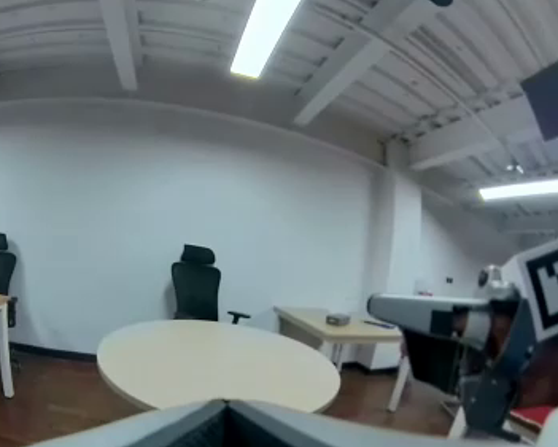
Operator: Determine whether the spot at pixel (263, 85) is positioned farther from the camera than the spot at pixel (348, 283).
Robot: no
Operator: How far off is the spot at pixel (228, 99) from the spot at pixel (263, 85)?
Robot: Roughly 0.38 meters.
Operator: is the spot at pixel (240, 269) nearer to camera compared to the spot at pixel (347, 268)
Robot: yes
